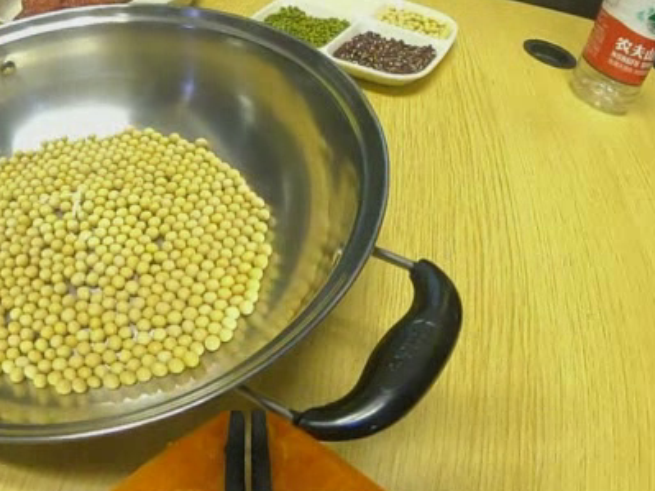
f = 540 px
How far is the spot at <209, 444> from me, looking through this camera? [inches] 5.0 inches.
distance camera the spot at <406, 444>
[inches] 7.9 inches.
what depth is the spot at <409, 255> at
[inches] 10.7 inches.
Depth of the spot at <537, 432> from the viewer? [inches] 8.2 inches.
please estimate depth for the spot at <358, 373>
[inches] 8.7 inches.
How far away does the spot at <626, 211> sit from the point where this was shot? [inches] 12.5 inches.
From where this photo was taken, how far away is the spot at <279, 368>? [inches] 8.6 inches.
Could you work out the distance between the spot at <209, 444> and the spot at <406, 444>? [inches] 4.0 inches.
